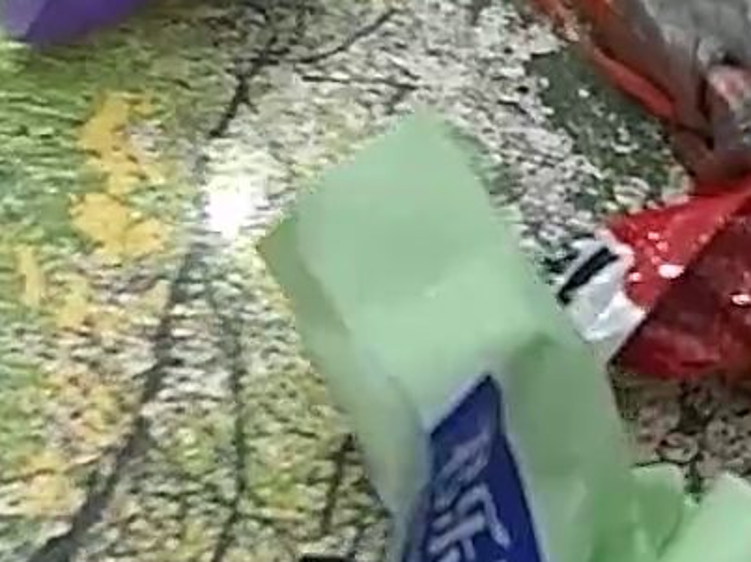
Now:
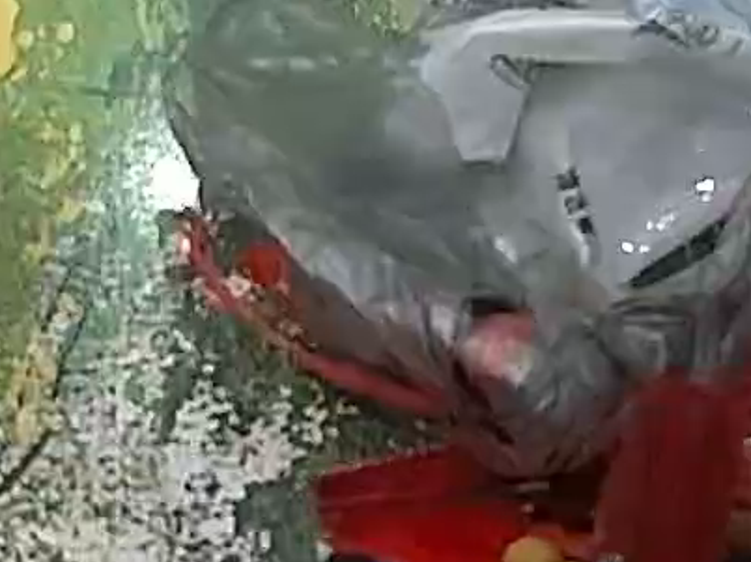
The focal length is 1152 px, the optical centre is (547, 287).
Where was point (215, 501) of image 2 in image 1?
[510, 58]
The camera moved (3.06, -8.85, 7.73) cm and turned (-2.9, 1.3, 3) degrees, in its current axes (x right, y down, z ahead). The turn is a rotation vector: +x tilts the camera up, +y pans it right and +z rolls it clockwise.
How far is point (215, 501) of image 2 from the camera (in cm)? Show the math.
In image 1: (510, 58)
Lens distortion: too large to triangulate
Estimated depth ≈ 15.4 cm
